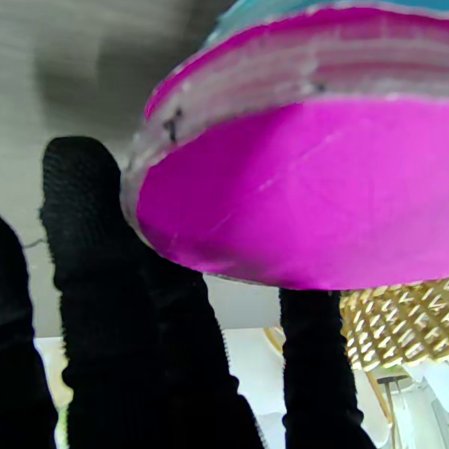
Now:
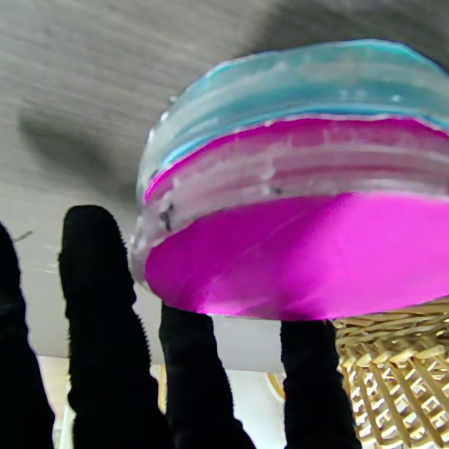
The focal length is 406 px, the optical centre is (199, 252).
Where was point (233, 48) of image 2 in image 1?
out of view
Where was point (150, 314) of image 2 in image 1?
hidden
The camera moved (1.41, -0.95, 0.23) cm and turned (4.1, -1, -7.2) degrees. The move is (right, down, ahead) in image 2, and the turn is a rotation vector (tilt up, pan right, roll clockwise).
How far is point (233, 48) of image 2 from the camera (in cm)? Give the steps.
Same point in image 1: out of view, so can't triangulate
Depth: about 7.9 cm
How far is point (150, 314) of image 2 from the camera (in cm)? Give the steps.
Same point in image 1: hidden, so can't triangulate
Depth: about 28.8 cm
